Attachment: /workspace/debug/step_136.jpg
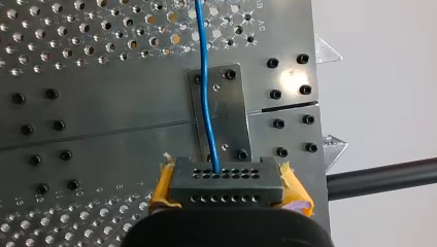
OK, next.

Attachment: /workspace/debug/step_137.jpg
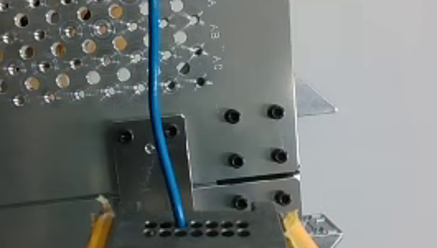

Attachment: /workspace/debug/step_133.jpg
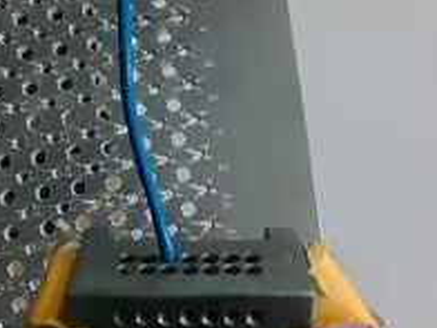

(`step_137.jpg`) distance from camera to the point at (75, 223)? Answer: Looks like 33.4 cm.
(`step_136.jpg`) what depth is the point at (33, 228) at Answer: Roughly 31.6 cm.
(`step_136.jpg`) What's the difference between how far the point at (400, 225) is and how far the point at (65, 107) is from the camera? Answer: 7.7 cm more distance.
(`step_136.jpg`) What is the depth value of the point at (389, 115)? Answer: The point at (389, 115) sits about 35.5 cm away.
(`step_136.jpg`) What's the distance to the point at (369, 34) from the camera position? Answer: Depth: 33.0 cm.
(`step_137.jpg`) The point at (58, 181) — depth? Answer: Estimated at 33.0 cm.
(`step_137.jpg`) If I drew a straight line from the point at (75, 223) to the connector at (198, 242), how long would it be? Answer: Estimated: 24.6 cm.
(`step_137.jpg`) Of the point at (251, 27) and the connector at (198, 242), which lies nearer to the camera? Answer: The connector at (198, 242) is in front.
